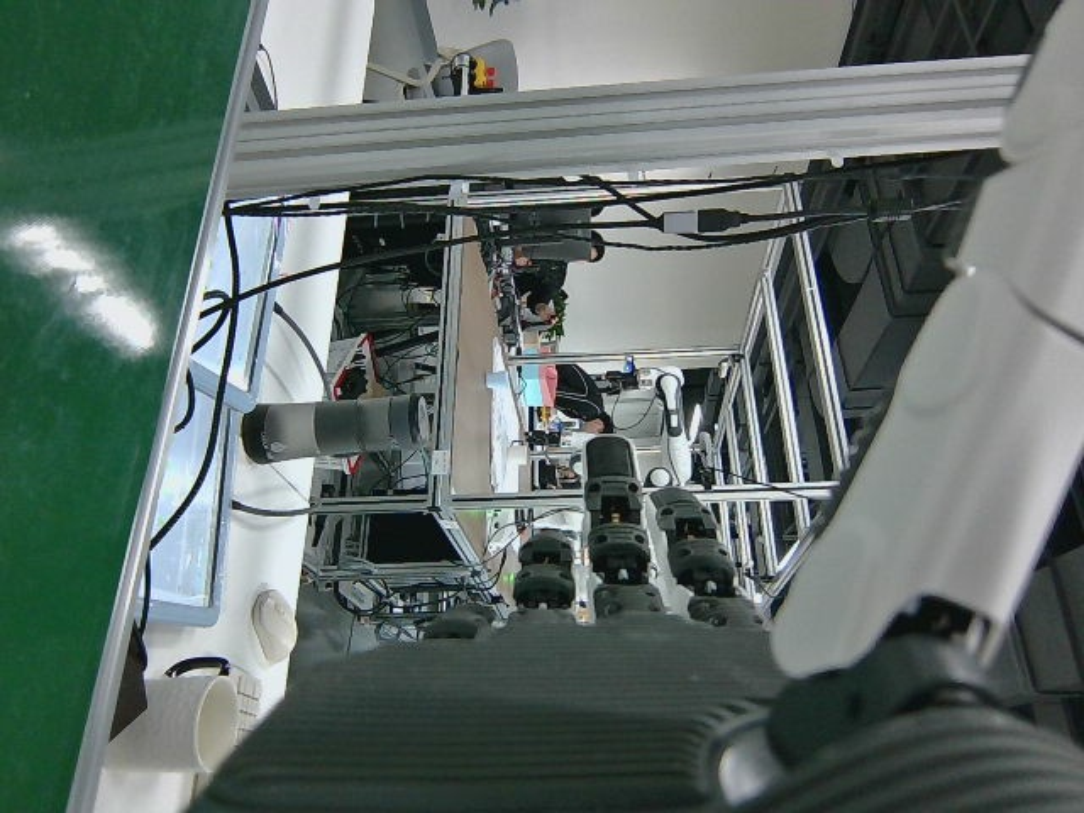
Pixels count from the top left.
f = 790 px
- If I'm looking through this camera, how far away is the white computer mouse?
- 102.2cm.
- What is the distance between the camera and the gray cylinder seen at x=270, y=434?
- 100.0cm.
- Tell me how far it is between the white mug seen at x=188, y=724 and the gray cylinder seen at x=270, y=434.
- 39.5cm.
